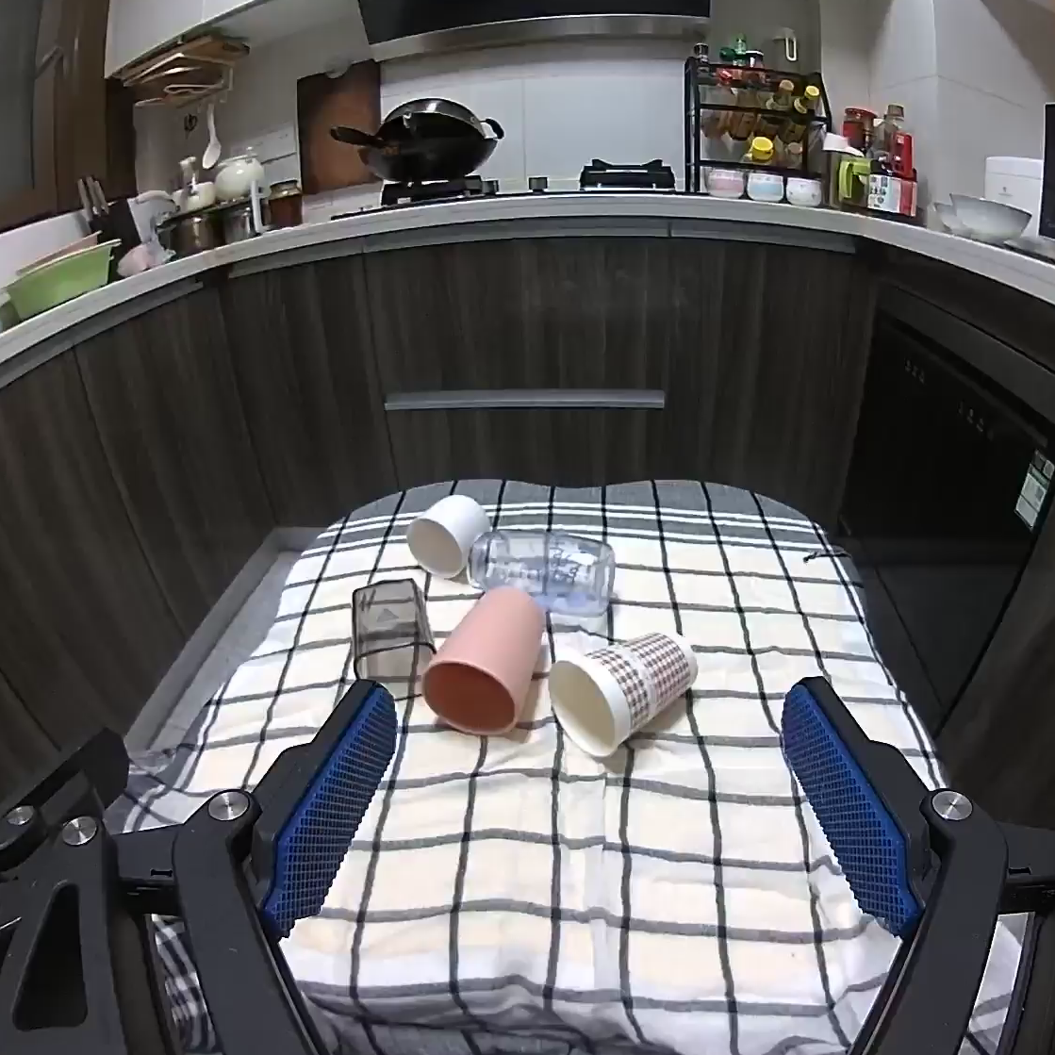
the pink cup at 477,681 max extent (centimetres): 12
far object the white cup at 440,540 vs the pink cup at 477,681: white cup
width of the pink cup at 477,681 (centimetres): 7
